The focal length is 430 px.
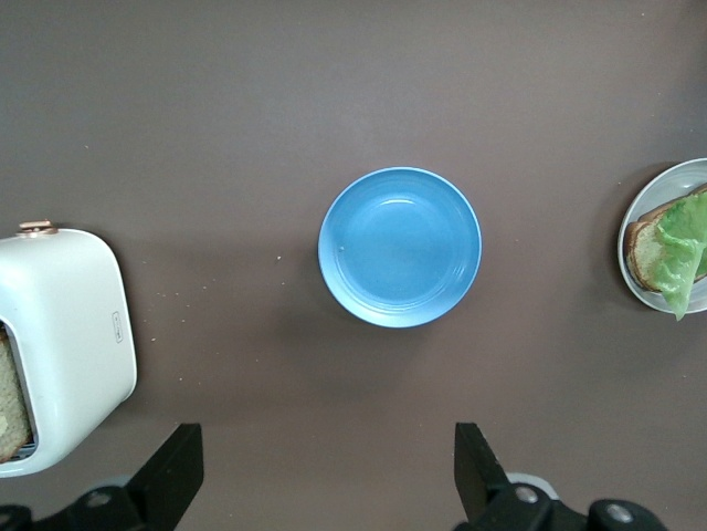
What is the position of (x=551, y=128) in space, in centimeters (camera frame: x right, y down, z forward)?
(23.7, -17.2, 51.8)

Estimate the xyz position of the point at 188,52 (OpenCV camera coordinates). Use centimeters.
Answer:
(-19.2, -24.7, 48.2)

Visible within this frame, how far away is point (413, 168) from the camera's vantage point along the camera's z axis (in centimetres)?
52.1

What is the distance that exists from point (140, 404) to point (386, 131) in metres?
0.482

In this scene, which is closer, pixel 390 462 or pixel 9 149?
pixel 9 149

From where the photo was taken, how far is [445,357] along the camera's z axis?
58.0 cm

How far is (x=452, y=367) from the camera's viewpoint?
0.584m

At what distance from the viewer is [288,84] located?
0.494 metres

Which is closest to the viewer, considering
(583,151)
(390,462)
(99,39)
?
(99,39)

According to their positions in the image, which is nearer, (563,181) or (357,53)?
(357,53)

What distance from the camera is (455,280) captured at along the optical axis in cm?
53.6

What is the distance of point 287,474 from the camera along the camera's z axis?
61.0 cm

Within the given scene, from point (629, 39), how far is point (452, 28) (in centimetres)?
21.0

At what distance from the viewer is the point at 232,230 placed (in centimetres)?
52.9

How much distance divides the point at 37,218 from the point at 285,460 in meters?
0.449

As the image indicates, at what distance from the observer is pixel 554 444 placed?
2.027 ft

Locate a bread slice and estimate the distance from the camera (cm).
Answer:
(12, 405), 38.7 cm

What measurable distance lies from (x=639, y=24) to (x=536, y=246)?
278mm
